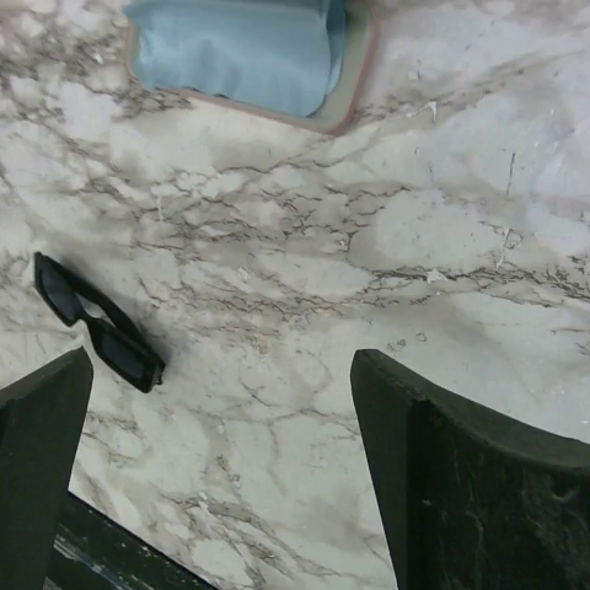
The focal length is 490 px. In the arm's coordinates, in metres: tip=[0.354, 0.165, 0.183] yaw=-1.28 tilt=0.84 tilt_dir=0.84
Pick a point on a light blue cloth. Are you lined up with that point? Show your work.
Light blue cloth: pixel (268, 54)
Going straight down, the gripper lands at: (363, 280)
Error right in the image ≈ -0.061 m
Error up in the image ≈ 0.134 m
Image right, in the arm's axes = (cos(yaw), sin(yaw)) = (cos(-1.28), sin(-1.28)) = (0.287, -0.958)
Image up, in the arm's axes = (-sin(yaw), cos(yaw)) = (0.958, 0.287)
Move = error right × image right + error up × image up = -0.061 × (0.287, -0.958) + 0.134 × (0.958, 0.287) = (0.111, 0.097) m
Goal = tip + move = (0.354, 0.165) + (0.111, 0.097) = (0.465, 0.262) m
Length of the move = √(0.111² + 0.097²) = 0.147 m
Lined up (within 0.02 m)? 0.147 ≥ 0.02, so no
